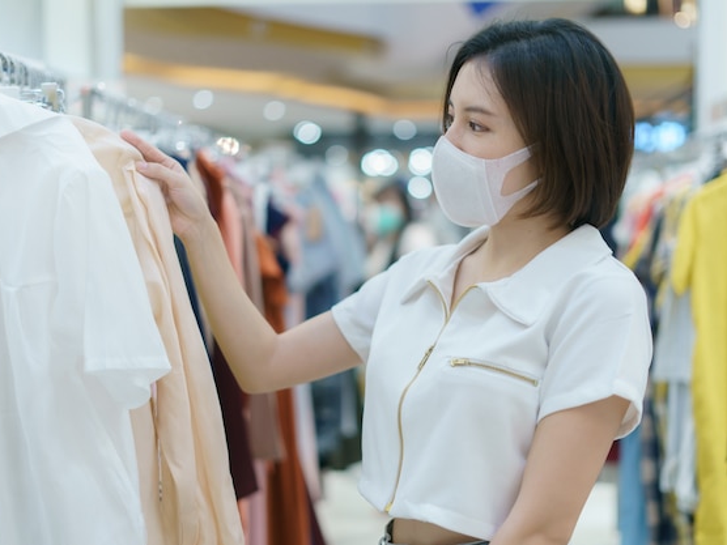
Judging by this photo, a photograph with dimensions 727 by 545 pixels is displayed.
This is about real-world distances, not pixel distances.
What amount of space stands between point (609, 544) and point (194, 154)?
3.10 m

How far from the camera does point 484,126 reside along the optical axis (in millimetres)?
1611

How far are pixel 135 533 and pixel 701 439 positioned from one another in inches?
58.6

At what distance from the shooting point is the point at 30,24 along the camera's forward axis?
3531 mm

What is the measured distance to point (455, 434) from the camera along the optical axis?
1.55 metres

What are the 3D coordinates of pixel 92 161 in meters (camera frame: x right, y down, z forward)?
(-0.38, -0.16, 1.43)

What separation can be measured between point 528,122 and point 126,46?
3.87 m

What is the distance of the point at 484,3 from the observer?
569 cm

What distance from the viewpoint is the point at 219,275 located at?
184cm

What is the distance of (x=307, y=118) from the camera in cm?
982

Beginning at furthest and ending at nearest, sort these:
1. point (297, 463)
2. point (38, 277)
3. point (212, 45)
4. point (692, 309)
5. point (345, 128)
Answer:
point (345, 128)
point (212, 45)
point (297, 463)
point (692, 309)
point (38, 277)

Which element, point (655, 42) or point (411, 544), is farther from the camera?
point (655, 42)

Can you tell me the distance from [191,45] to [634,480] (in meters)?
3.95

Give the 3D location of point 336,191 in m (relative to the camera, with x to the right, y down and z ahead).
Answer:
(-0.14, -0.43, 5.47)

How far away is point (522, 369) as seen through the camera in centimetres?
154

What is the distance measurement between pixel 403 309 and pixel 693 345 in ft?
3.73

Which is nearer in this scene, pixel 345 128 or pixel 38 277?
pixel 38 277

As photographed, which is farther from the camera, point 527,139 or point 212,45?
point 212,45

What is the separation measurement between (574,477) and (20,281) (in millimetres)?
824

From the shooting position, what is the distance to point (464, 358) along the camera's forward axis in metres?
1.56

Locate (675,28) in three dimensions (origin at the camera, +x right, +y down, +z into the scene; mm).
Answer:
(1666, -1306, 5445)

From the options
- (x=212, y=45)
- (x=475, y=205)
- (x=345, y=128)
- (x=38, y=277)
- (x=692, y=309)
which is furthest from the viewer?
(x=345, y=128)

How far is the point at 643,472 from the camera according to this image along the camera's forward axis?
3.06 meters
